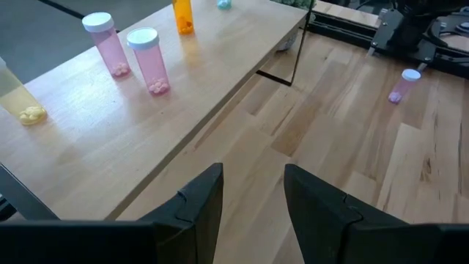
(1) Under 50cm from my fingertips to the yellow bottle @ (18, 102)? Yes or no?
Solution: yes
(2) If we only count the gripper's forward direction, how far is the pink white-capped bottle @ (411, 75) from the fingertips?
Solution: About 31.8cm.
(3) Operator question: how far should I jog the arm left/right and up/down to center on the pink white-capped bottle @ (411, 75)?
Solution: The move is 29.0cm right and 1.2cm up.
